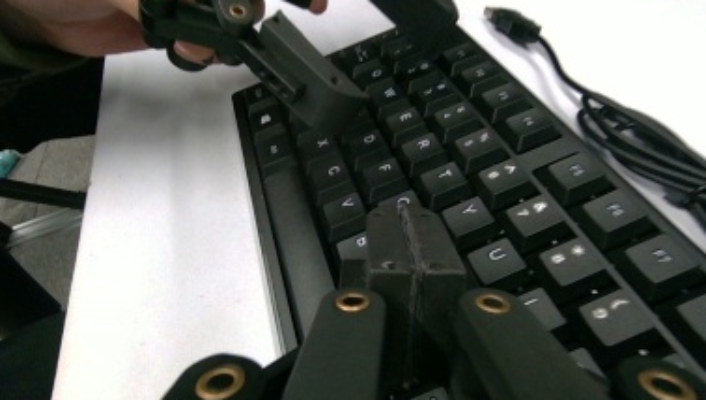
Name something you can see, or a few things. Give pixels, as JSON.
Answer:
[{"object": "cable", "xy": [654, 154]}]

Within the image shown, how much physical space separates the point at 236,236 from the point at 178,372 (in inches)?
2.31

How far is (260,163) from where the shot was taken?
18.4cm

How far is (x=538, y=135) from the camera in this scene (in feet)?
0.51

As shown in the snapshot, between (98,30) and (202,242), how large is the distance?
115mm

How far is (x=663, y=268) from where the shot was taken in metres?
0.11

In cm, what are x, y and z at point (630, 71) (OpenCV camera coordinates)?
(13.4, -6.2, 19.4)

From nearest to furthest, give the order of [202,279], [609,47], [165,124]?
[202,279], [609,47], [165,124]

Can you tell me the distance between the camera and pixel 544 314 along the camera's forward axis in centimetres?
11.3

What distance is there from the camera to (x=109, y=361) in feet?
0.51

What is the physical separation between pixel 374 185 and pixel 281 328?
6.2 cm

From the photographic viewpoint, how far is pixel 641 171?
0.494 ft

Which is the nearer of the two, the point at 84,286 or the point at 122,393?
the point at 122,393

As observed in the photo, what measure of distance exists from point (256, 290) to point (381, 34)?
15.0cm

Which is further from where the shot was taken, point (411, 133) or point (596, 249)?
point (411, 133)

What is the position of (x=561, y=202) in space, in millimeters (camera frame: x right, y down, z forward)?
(71, 1, 137)

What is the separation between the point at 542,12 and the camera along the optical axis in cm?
23.9

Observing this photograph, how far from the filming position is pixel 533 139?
0.15 metres
